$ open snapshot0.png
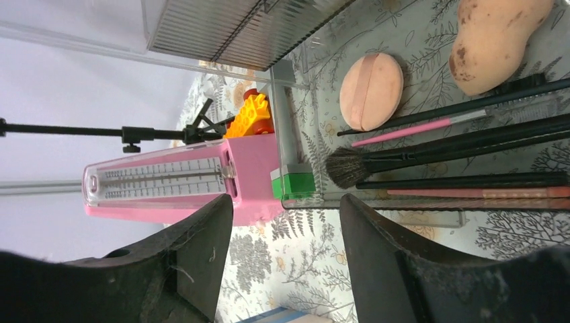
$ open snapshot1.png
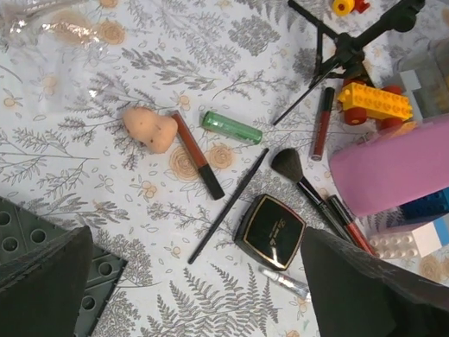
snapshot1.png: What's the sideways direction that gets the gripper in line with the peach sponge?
Left.
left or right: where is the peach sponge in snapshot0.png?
Right.
